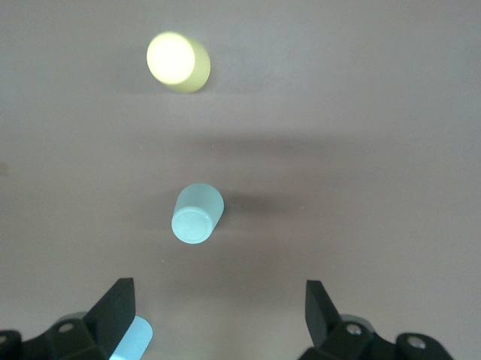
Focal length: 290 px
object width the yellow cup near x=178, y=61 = 6.1 cm
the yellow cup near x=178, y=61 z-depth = 33.2 cm
